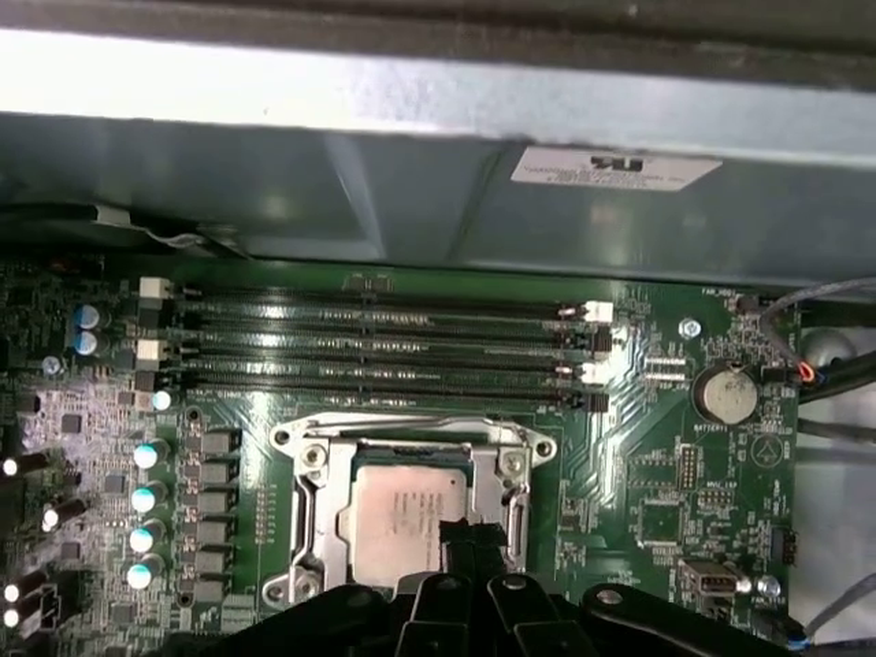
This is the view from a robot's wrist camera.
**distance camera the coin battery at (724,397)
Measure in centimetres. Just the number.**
19.4

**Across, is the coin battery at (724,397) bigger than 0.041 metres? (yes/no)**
no

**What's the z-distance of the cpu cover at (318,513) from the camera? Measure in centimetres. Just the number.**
18.8

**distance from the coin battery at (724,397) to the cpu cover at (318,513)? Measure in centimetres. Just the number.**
15.1

